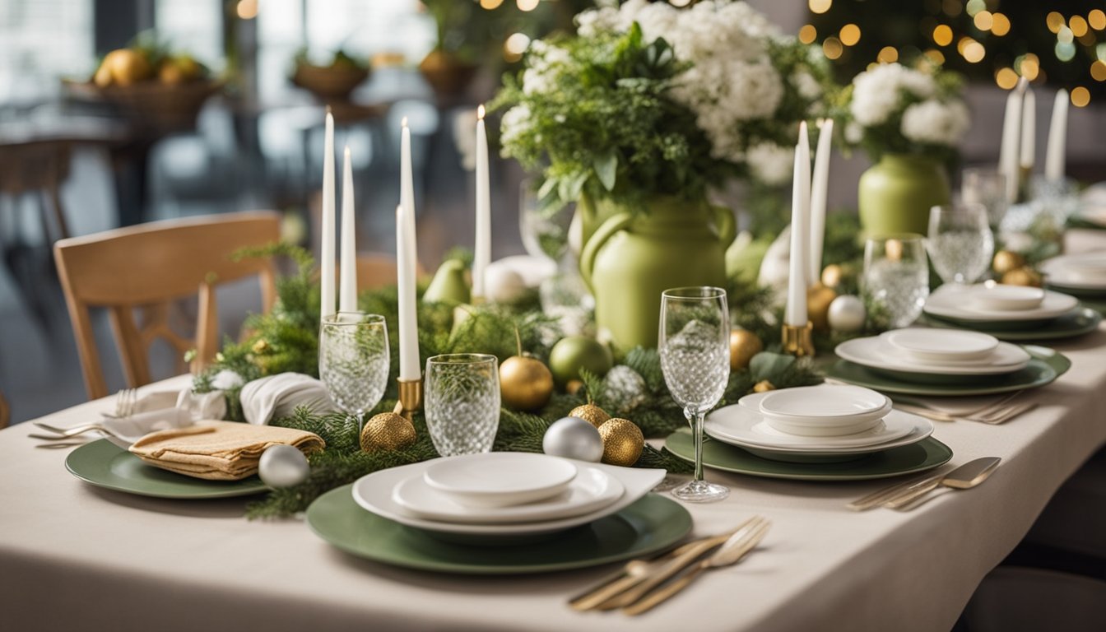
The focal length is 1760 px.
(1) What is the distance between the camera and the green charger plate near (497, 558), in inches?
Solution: 56.7 in.
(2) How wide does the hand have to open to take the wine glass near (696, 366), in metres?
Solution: 0.065 m.
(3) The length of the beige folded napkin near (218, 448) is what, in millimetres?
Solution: 182 mm.
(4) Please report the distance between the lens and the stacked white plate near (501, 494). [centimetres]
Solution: 144.0 cm.
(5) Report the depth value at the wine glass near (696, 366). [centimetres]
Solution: 165.5 cm.
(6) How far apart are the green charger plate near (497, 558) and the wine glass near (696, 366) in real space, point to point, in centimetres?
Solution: 31.9 cm.
